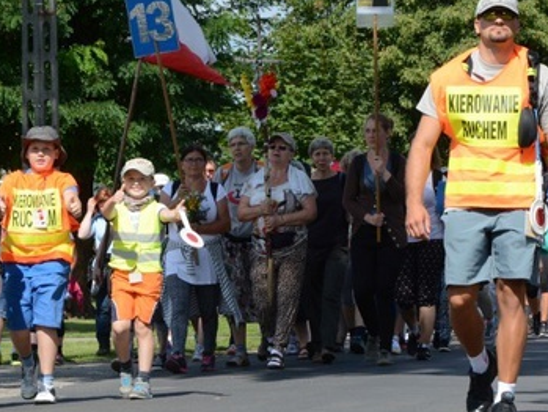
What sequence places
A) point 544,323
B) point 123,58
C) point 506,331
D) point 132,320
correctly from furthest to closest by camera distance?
1. point 123,58
2. point 544,323
3. point 132,320
4. point 506,331

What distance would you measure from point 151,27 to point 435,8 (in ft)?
131

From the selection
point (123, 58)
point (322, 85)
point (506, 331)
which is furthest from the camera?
point (123, 58)

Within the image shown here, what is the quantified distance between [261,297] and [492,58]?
7076 millimetres

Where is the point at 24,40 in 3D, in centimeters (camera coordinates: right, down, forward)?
(-297, -197, 2472)

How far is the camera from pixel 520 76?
1027 cm

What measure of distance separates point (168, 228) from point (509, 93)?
669 centimetres

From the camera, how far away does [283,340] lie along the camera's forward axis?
16.4 metres

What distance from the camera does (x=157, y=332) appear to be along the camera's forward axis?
1719 cm

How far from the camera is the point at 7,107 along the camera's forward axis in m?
42.5

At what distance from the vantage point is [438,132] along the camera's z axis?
10549 millimetres

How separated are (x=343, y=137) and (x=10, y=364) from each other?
20.6 metres

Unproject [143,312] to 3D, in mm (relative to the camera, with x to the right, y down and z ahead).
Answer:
(-836, 680, 13377)

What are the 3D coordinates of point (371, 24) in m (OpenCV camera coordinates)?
(0.91, -1.70, 19.51)

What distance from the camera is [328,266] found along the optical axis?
57.4 feet

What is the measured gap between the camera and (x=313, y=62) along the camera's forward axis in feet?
113

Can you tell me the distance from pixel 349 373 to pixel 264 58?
87.4 feet

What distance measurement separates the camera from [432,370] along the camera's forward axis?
15.6 m

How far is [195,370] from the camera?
54.8 feet

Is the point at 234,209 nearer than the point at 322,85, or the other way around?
the point at 234,209

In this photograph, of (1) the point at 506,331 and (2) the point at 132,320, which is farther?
(2) the point at 132,320

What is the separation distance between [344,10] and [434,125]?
48.8m

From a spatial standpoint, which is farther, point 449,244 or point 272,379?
point 272,379
